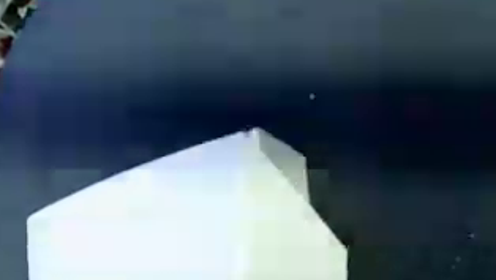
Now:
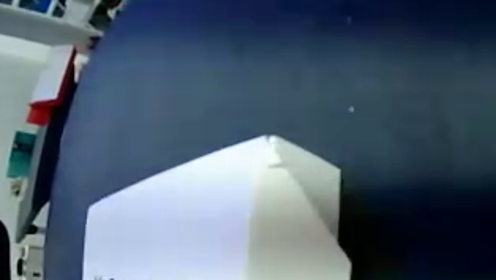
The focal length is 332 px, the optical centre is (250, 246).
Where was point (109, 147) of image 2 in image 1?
[39, 151]
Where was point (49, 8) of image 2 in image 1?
out of view
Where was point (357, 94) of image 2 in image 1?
[328, 83]
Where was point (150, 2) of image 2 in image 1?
out of view
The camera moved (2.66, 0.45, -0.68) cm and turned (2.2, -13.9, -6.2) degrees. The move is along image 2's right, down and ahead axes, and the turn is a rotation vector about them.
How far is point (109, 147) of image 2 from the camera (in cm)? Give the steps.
In image 1: (39, 151)
Lens distortion: too large to triangulate
Depth by eye ~ 37.0 cm
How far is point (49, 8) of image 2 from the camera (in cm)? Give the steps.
In image 1: out of view, so can't triangulate
Depth by eye ~ 226.6 cm
